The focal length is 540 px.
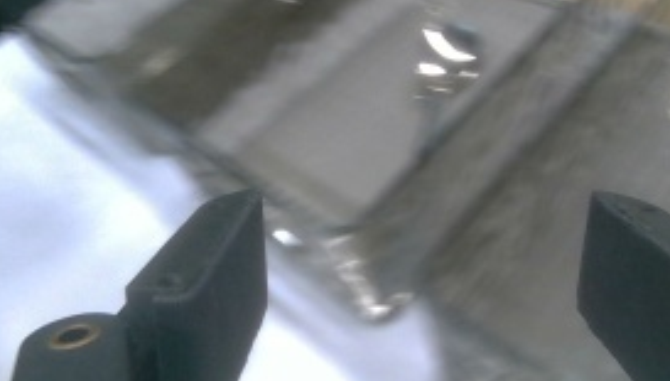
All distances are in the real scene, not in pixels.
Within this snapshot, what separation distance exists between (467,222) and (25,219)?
0.281m

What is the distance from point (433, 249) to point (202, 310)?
0.106m

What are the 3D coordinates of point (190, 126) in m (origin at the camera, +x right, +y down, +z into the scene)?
(-0.090, -0.040, 0.343)

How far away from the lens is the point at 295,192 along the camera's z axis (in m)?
0.296

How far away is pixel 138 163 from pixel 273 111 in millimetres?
90

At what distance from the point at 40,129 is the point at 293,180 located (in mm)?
208

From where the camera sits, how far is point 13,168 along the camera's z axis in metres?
0.369

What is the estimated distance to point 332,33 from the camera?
1.238 feet

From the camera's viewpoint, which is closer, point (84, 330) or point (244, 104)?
point (84, 330)

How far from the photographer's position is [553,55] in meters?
0.237

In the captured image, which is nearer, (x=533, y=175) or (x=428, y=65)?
(x=533, y=175)

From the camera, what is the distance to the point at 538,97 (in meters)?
0.246

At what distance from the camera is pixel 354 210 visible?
0.914 ft

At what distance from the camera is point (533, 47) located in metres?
0.219

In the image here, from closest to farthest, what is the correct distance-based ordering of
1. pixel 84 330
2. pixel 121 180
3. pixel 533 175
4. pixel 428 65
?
1. pixel 84 330
2. pixel 533 175
3. pixel 428 65
4. pixel 121 180

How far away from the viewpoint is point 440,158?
20.1 cm

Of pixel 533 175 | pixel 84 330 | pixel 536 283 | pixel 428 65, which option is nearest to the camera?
pixel 84 330

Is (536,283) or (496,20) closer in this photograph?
(536,283)

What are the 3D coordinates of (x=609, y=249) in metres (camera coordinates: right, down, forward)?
(0.046, 0.010, 0.085)

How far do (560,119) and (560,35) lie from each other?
59 millimetres

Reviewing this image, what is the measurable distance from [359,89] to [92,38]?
231mm

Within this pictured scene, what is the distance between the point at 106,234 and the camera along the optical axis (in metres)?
0.311

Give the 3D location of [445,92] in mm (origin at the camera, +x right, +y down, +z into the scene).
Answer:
(67, -59, 319)
